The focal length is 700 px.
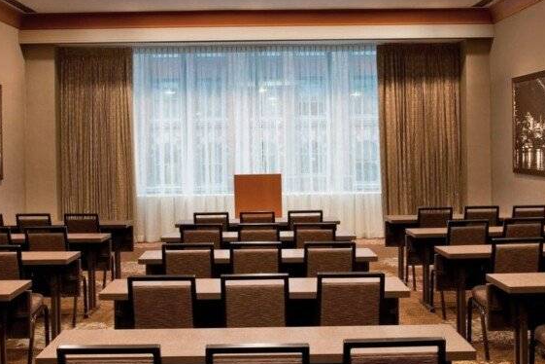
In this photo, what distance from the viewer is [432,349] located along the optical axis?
89.2 inches

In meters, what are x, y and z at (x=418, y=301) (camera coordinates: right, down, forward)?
(1.42, 1.16, 6.82)

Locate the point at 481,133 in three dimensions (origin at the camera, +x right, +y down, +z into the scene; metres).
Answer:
(3.17, -0.73, 10.62)

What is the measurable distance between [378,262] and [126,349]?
22.8 ft

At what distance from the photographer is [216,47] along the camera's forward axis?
35.5ft

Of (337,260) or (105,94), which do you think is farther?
(105,94)

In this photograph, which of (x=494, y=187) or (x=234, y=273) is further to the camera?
(x=494, y=187)

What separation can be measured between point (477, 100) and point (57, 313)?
7.43m

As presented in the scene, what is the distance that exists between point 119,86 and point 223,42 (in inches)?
70.6

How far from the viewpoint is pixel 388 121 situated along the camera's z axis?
35.5 feet

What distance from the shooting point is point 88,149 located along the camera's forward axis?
10.6 metres

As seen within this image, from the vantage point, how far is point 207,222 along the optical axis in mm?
6804

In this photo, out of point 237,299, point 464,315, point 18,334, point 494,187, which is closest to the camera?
point 237,299

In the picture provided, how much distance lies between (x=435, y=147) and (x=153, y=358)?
29.9 ft

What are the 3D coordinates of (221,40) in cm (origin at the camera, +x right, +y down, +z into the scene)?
(-73, -205, 1003)

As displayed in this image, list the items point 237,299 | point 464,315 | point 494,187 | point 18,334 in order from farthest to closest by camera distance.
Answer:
1. point 494,187
2. point 464,315
3. point 18,334
4. point 237,299

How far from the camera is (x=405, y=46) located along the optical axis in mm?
10810

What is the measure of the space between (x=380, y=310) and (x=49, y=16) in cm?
801

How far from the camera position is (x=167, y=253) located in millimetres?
4518

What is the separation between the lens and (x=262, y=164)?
11.0m

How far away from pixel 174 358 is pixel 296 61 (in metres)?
8.78

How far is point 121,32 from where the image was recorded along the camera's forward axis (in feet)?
32.6

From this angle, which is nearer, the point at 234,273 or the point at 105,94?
the point at 234,273
